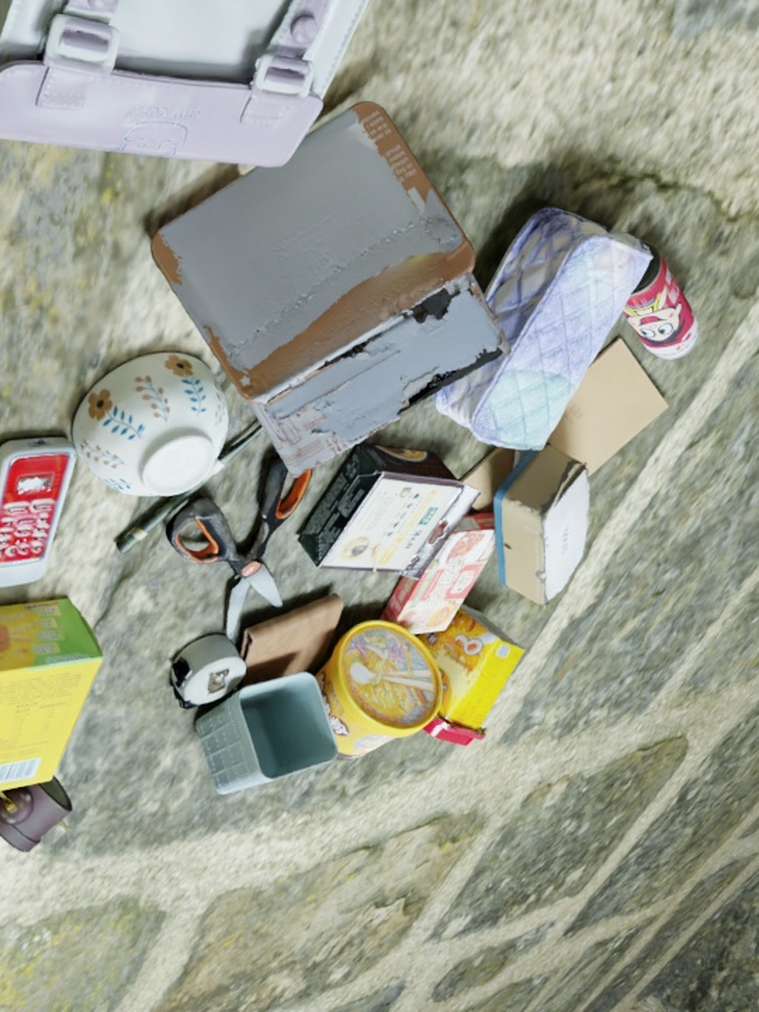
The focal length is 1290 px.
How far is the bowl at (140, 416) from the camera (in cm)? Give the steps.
Opposite edges: (71, 423), (229, 423)
Actual size ≈ 11.3 cm
Apparent size = 229 - 71 = 158 px
Distance from the camera = focal length * actual size / apparent size = 1290 * 11.3 / 158 = 92.3 cm
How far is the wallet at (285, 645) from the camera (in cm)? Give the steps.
Opposite edges: (240, 650), (344, 606)
Actual size ≈ 10.8 cm
Apparent size = sqrt((344 - 240)^2 + (650 - 606)^2) = 113 px
Distance from the camera = focal length * actual size / apparent size = 1290 * 10.8 / 113 = 123.3 cm
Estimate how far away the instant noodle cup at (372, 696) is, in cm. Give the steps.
Opposite edges: (327, 715), (439, 668)
Actual size ≈ 12.2 cm
Apparent size = sqrt((439 - 327)^2 + (715 - 668)^2) = 121 px
Distance from the camera = focal length * actual size / apparent size = 1290 * 12.2 / 121 = 130.1 cm
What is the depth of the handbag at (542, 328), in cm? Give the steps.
Opposite edges: (596, 223), (480, 441)
Actual size ≈ 20.0 cm
Apparent size = sqrt((596 - 480)^2 + (441 - 223)^2) = 247 px
Distance from the camera = focal length * actual size / apparent size = 1290 * 20.0 / 247 = 104.5 cm
